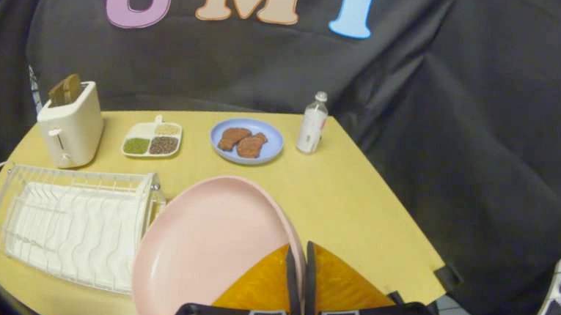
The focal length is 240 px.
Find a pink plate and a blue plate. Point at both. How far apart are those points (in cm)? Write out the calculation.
Pink plate: pixel (191, 239), depth: about 21.7 cm
Blue plate: pixel (256, 126), depth: about 73.2 cm
Gap across the image: about 20.2 cm
Depth gap = 73.2 - 21.7 = 51.5 cm
Straight-line distance = sqrt(gap across the image^2 + depth gap^2) = sqrt(20.2^2 + 51.5^2) = 55.3 cm
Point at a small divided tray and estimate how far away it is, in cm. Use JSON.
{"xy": [161, 133], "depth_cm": 60.7}
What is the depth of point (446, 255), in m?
0.82
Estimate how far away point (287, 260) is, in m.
0.12
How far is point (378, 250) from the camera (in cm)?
45.1
